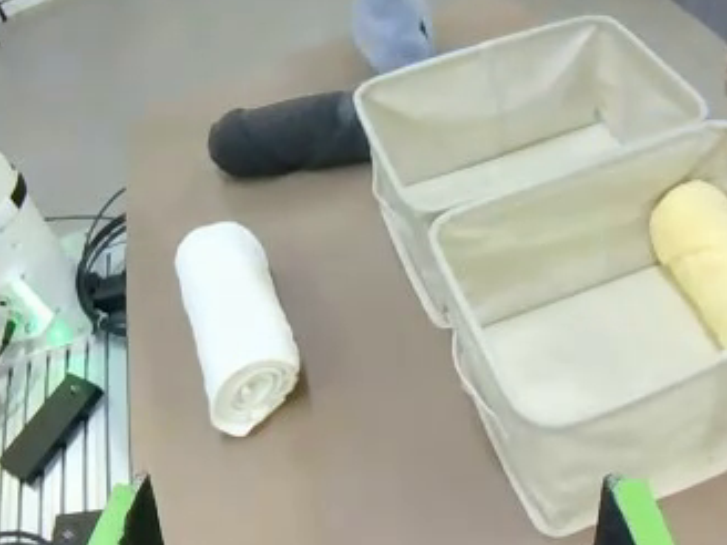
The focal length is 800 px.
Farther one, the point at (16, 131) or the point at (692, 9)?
the point at (16, 131)
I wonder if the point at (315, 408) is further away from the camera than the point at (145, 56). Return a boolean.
false
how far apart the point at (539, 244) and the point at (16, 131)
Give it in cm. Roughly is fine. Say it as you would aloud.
two hundred ninety-six centimetres
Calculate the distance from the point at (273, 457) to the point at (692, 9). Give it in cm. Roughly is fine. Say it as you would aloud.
two hundred sixty centimetres
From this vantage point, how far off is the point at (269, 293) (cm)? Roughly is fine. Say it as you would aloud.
seventy-two centimetres
